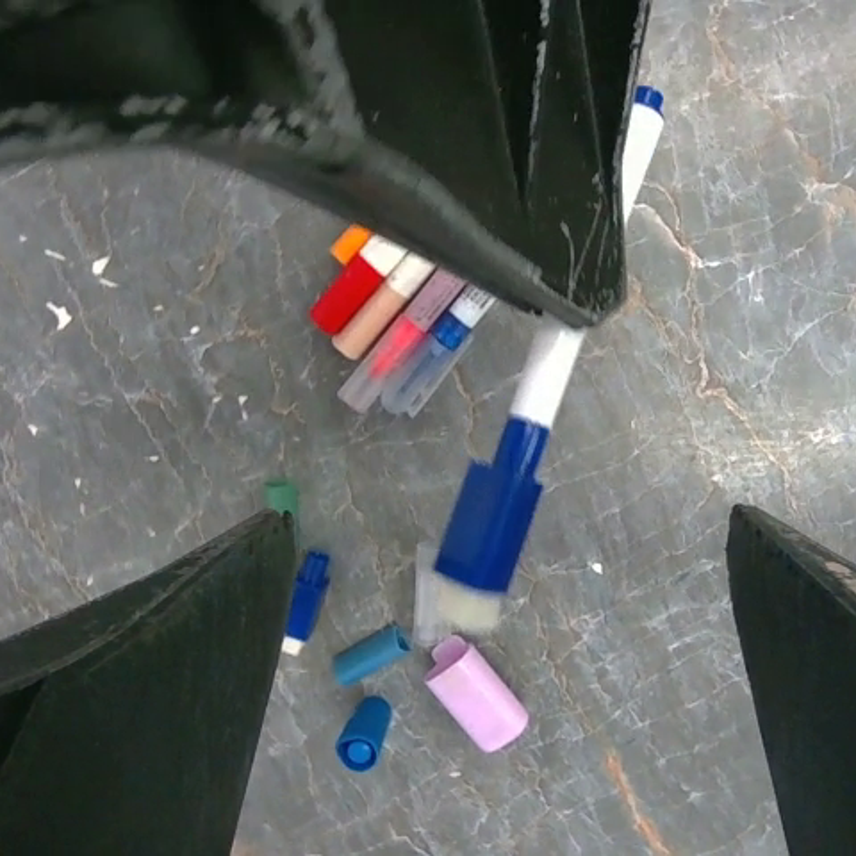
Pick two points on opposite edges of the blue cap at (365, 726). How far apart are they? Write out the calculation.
True size ~ 2.9 cm
Edge pixels: (351, 771), (375, 698)
Size in pixels = sqrt((375 - 351)**2 + (771 - 698)**2) = 77 px
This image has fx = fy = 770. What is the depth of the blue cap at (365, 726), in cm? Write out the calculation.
Depth = focal length * true size / size in pixels = 770 * 2.9 / 77 = 29.0 cm
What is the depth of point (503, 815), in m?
0.322
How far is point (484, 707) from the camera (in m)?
0.295
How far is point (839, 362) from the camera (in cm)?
29.0
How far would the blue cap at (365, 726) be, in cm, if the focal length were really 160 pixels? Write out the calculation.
Depth = focal length * true size / size in pixels = 160 * 2.9 / 77 = 6.0 cm
